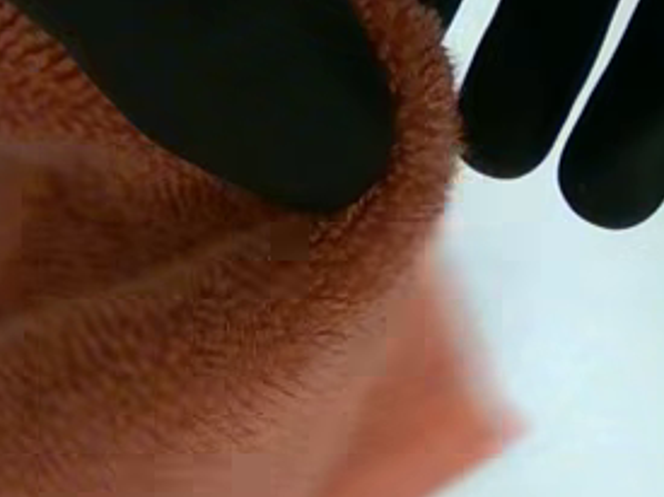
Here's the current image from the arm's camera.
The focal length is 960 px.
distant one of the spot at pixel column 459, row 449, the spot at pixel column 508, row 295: the spot at pixel column 508, row 295
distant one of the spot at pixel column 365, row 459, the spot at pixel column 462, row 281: the spot at pixel column 462, row 281
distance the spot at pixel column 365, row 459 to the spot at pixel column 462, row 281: 9.4 centimeters
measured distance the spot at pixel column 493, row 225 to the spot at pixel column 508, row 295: 3.2 centimeters
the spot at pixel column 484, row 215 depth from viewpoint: 40.2 centimeters
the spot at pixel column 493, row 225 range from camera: 40.2 centimeters
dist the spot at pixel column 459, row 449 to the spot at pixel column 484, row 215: 10.8 centimeters
